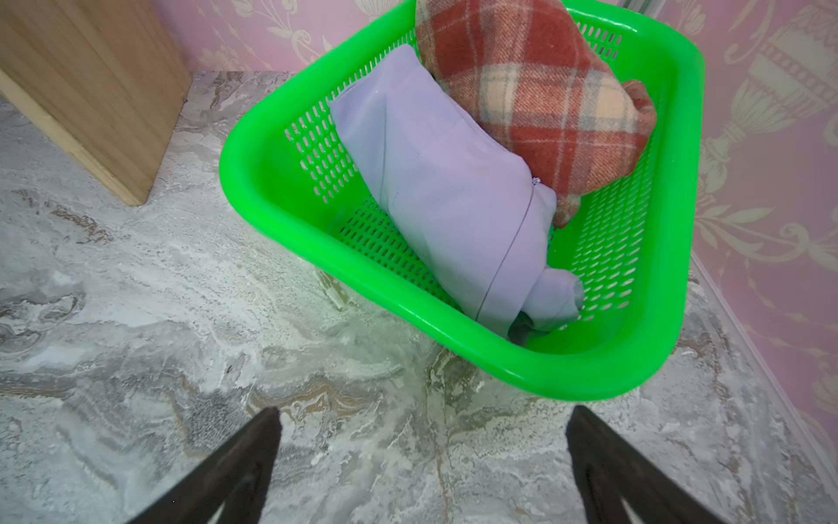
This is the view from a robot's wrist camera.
How far is the lavender skirt @ (445, 182) beyond where the jaws currently end, along the gripper axis? Answer: 0.129 m
up or down, end-effector frame, gripper line to the plaid skirt @ (534, 90), how far Answer: 0.094 m up
What is the depth gap between the gripper fingertips and the plaid skirt @ (534, 90), along the approach direction only? Answer: 0.204 m
How far is the plaid skirt @ (534, 90) laterally from where the fingertips are? Answer: 0.090 m to the right
Is the closest approach of the TCP's axis to the lavender skirt @ (445, 182) within 0.03 m? (Y/N) Answer: N
